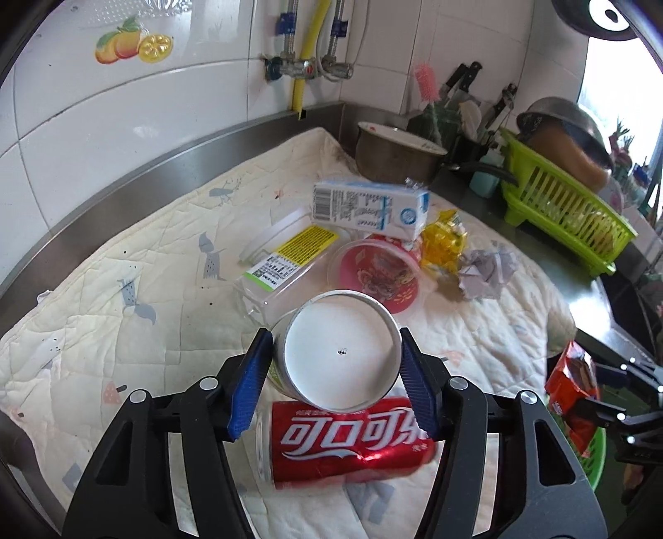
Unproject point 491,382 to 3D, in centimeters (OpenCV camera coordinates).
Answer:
(16.5, 12.0, 21.1)

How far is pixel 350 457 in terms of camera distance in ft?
0.37

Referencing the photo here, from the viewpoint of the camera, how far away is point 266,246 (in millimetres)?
230

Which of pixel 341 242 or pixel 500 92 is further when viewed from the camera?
pixel 500 92

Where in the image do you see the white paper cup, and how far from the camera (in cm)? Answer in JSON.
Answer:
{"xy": [342, 359], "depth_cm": 9.8}

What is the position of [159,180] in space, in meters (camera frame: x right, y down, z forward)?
(-0.203, -0.101, 0.234)

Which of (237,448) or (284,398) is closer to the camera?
(237,448)

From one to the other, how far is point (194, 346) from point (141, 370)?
6.3 centimetres

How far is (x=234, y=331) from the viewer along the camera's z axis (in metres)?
0.23

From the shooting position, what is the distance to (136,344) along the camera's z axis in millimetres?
191

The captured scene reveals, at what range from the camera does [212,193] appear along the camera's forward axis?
315 mm

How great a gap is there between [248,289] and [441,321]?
0.664ft

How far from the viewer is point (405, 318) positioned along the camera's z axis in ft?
0.86

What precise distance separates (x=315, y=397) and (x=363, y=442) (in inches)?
2.37

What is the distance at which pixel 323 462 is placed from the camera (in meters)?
0.11

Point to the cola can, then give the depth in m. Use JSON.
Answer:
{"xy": [348, 442], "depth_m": 0.119}

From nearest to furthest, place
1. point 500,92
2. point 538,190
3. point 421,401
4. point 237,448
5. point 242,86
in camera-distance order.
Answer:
1. point 421,401
2. point 237,448
3. point 242,86
4. point 538,190
5. point 500,92

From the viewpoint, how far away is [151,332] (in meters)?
0.20

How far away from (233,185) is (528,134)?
65.2 centimetres
